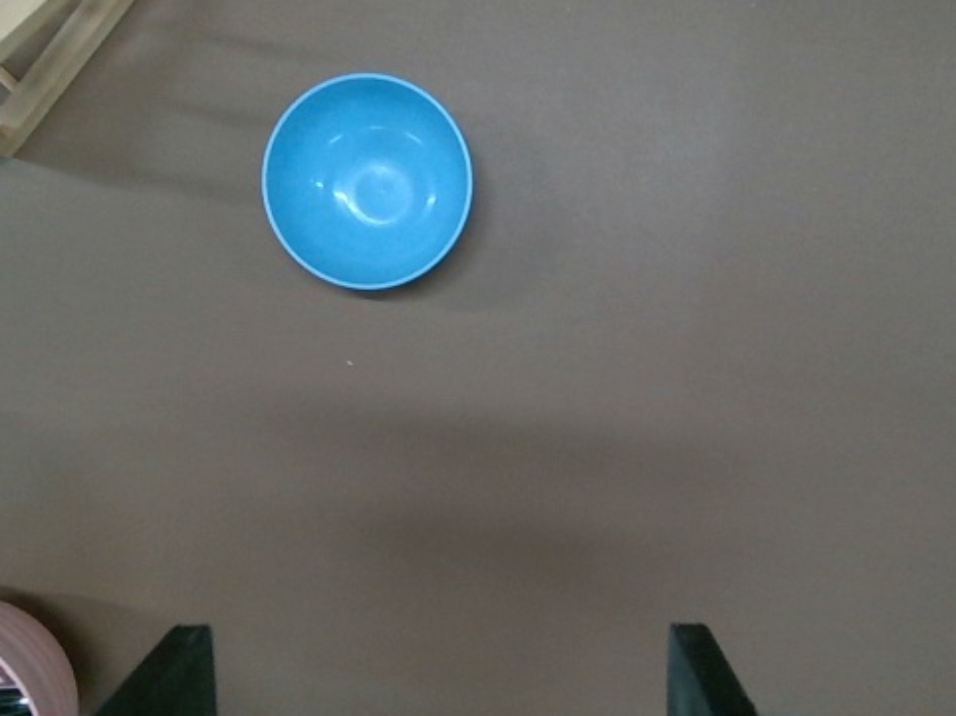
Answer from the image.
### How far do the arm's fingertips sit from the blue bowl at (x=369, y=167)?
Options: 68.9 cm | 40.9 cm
40.9 cm

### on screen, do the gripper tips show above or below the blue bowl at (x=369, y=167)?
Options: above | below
below

